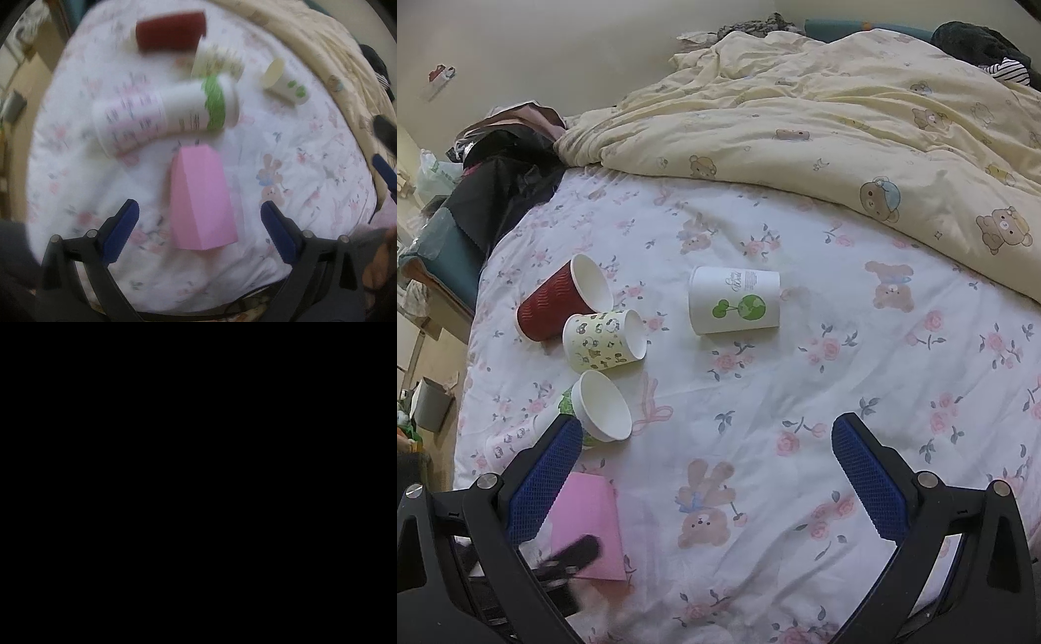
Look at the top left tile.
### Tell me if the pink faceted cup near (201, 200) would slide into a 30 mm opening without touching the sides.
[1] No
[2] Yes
[1]

